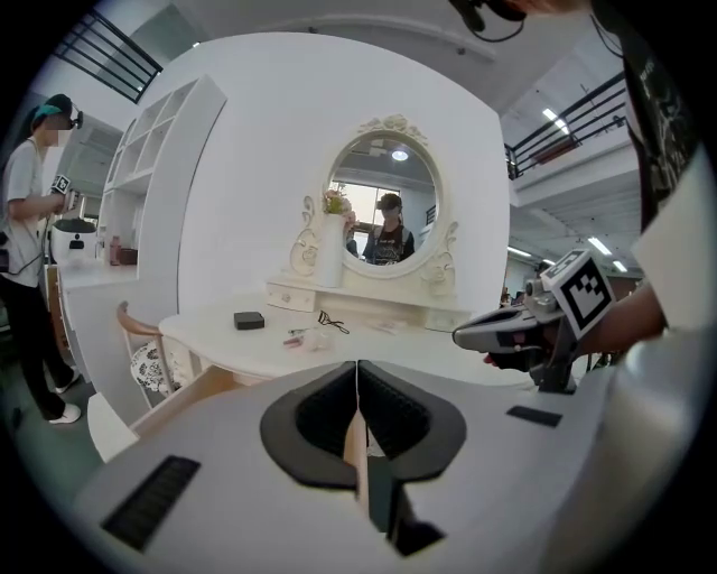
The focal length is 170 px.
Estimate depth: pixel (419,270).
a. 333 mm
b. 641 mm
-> b
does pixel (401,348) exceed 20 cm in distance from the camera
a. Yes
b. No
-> a
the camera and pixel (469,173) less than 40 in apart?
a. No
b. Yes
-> b
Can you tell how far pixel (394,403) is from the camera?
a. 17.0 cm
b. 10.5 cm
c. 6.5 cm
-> c
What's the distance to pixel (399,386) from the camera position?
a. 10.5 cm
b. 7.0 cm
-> b
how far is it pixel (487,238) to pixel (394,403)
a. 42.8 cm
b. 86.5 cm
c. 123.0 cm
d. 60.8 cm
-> b
